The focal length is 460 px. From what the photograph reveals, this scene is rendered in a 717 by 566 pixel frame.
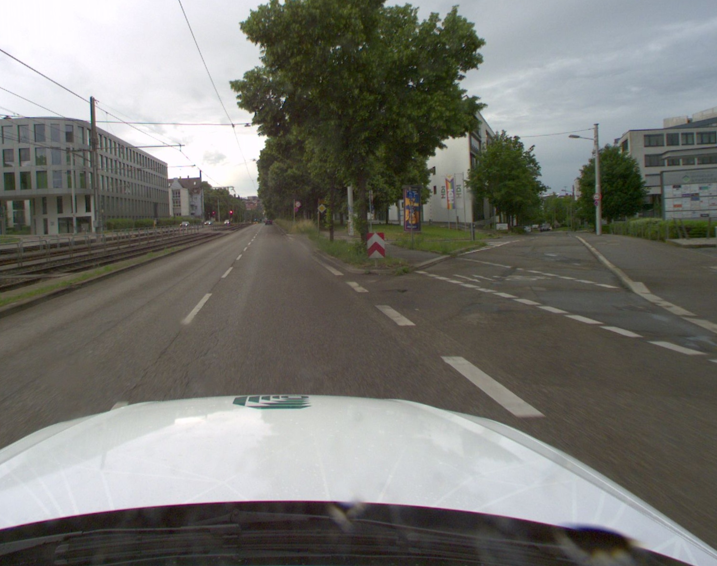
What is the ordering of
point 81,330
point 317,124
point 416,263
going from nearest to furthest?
point 81,330 → point 416,263 → point 317,124

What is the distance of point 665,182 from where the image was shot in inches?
1169

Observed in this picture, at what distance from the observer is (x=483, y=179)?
6627cm

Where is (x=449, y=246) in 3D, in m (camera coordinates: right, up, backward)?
(3.99, 1.76, -22.88)

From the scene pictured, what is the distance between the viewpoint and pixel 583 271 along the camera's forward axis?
14.4 metres

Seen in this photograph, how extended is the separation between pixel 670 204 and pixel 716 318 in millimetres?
25076

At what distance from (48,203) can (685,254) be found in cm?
7864

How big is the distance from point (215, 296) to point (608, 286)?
853 centimetres

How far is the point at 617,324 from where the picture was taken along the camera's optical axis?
758cm

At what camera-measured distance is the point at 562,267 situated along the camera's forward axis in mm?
15602

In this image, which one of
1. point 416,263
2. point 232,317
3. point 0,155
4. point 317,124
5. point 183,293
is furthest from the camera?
point 0,155

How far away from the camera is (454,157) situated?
7576 cm

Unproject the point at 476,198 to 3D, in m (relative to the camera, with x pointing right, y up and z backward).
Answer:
(15.81, 11.93, -68.95)

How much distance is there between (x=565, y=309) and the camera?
8615mm

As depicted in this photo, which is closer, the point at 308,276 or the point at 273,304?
the point at 273,304

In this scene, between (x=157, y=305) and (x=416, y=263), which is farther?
(x=416, y=263)

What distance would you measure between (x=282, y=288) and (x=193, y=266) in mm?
5991

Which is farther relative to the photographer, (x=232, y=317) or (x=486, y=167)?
(x=486, y=167)

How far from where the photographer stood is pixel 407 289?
1013 cm

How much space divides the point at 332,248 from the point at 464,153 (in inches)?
2284

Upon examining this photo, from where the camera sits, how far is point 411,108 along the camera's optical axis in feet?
48.8

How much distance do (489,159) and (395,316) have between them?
61.0 metres

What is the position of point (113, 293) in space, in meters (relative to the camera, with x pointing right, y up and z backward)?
(-5.22, -0.28, -9.16)
